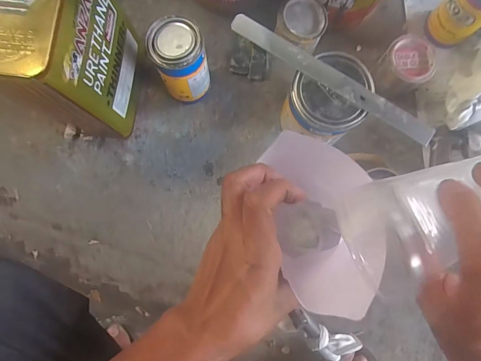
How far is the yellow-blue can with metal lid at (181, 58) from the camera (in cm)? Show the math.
Edges: (159, 18), (202, 96)
Actual size: about 13.2 cm
Size in pixels = sqrt((202 - 159)^2 + (96 - 18)^2) = 89 px
Focal length: about 330 px
Depth = focal length * actual size / size in pixels = 330 * 13.2 / 89 = 48.9 cm
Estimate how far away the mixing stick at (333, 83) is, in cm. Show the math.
Edges: (233, 20), (431, 139)
Actual size: about 29.4 cm
Size in pixels = sqrt((431 - 233)^2 + (139 - 20)^2) = 231 px
Depth = focal length * actual size / size in pixels = 330 * 29.4 / 231 = 42.0 cm
